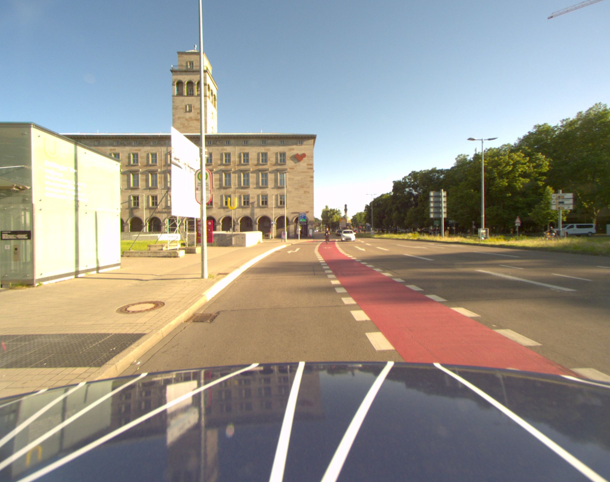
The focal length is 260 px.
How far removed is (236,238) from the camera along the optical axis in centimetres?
2343

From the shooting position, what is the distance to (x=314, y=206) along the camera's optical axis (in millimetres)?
51440

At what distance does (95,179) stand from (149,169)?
1931 inches

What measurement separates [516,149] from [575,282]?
59.7 m

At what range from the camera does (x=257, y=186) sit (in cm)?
5085

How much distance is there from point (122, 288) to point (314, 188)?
4601 cm

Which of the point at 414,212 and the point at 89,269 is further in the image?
the point at 414,212

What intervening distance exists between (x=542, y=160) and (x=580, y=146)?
1810 cm

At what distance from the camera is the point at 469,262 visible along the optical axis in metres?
11.0

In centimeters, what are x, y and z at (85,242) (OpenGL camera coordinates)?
(-709, -4, -842)

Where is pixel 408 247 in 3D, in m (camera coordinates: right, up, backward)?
(7.34, -0.44, -18.73)

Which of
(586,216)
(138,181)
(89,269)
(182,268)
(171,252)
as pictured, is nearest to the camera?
(89,269)

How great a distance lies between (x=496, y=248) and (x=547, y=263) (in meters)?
6.81

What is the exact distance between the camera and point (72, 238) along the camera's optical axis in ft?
26.0

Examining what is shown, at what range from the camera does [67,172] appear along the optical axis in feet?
25.1

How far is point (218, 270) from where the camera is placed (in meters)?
10.2

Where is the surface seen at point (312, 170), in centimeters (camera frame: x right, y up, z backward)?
(148, 1390, -5101)

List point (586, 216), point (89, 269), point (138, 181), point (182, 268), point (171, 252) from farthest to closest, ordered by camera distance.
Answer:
point (586, 216) > point (138, 181) > point (171, 252) > point (182, 268) > point (89, 269)

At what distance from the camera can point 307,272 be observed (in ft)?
33.6

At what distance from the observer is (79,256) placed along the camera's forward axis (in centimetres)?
820

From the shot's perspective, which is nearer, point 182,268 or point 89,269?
point 89,269

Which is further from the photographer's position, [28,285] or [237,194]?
[237,194]

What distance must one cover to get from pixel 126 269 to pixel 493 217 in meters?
58.9
